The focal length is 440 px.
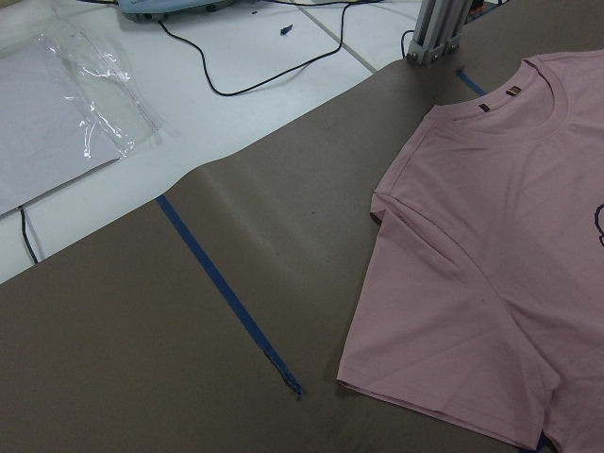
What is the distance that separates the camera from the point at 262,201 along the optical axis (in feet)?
1.56

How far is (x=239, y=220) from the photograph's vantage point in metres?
0.46

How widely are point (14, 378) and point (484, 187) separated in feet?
1.64

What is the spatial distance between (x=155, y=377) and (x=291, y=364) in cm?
12.0

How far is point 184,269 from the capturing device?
0.44 m

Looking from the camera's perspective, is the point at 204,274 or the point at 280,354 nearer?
the point at 280,354

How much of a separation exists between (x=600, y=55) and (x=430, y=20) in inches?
10.09

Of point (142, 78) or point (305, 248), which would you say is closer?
point (305, 248)

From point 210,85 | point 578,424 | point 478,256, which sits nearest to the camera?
point 578,424

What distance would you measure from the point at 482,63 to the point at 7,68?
73.1cm

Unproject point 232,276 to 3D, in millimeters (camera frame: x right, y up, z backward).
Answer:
(-69, -46, -432)

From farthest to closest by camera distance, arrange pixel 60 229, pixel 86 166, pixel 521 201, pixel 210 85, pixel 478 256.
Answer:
pixel 210 85 → pixel 86 166 → pixel 60 229 → pixel 521 201 → pixel 478 256

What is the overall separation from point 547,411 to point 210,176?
0.40 metres

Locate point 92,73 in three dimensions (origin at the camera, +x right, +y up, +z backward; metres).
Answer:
(-0.341, 0.254, -0.714)

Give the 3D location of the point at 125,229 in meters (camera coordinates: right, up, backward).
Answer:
(-0.184, -0.001, -0.457)

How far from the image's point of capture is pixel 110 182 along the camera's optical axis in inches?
24.01

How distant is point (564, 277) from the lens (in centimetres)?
43.2

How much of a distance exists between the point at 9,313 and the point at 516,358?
0.47 m

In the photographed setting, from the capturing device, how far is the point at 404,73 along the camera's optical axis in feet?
1.87

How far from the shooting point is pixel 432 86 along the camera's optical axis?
0.56 meters

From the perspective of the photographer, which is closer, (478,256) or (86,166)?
(478,256)

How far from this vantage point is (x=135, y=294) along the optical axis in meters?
0.42

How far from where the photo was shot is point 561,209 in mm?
471
